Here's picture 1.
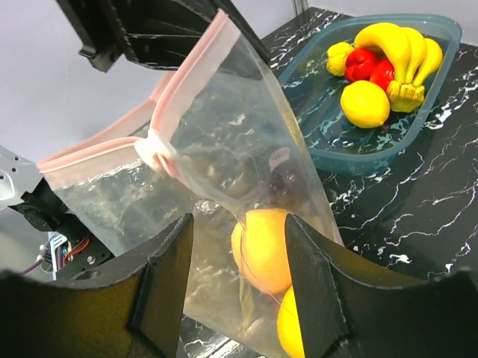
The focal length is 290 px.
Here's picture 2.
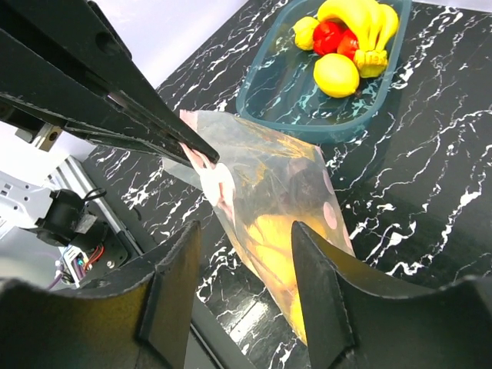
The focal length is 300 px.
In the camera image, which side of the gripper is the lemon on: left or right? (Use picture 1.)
Right.
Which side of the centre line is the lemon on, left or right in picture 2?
Right.
